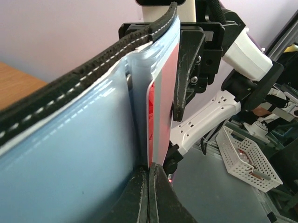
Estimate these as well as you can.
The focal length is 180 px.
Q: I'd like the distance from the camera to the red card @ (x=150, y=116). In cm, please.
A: 8.8 cm
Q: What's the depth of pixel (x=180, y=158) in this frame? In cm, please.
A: 46.0 cm
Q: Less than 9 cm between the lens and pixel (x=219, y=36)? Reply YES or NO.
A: NO
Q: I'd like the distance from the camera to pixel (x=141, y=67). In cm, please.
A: 7.0 cm
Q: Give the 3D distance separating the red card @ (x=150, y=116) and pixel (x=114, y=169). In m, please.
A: 0.030 m
